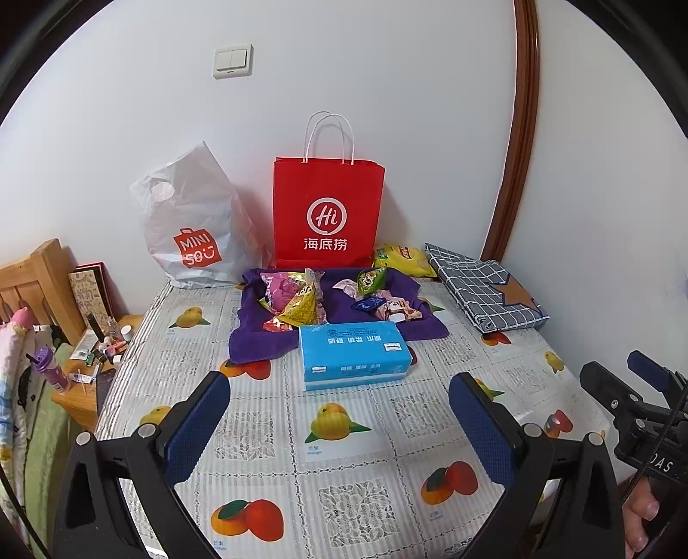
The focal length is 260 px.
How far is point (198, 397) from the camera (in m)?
0.082
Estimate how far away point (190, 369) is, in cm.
36.4
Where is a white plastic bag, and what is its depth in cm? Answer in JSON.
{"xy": [199, 231], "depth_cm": 46.0}
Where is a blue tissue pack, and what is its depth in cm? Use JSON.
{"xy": [354, 354], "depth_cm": 35.6}
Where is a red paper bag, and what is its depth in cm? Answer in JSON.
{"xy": [326, 202], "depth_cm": 52.3}
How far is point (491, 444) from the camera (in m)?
0.069
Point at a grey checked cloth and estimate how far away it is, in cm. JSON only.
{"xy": [478, 278], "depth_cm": 67.1}
